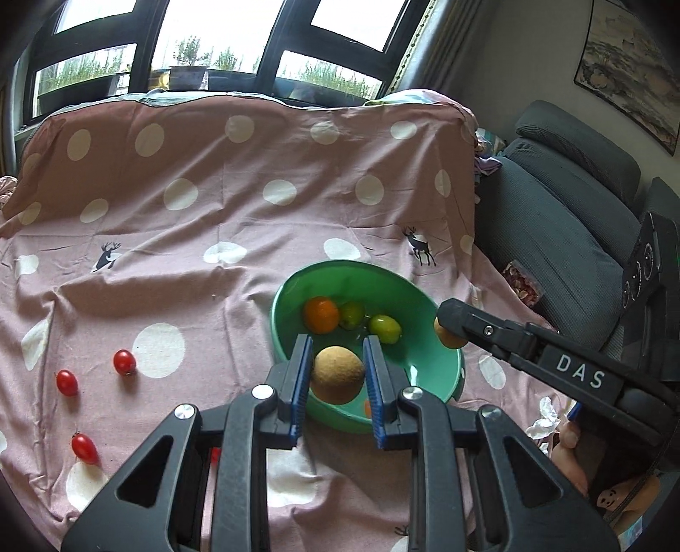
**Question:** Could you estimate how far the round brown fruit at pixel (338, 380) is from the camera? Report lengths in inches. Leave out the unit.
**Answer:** 4.0

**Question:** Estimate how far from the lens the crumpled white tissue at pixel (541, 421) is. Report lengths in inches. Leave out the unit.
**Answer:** 11.4

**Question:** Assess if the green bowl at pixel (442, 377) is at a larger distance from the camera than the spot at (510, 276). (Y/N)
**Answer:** N

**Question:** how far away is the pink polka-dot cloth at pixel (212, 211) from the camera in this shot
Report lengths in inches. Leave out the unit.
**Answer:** 16.0

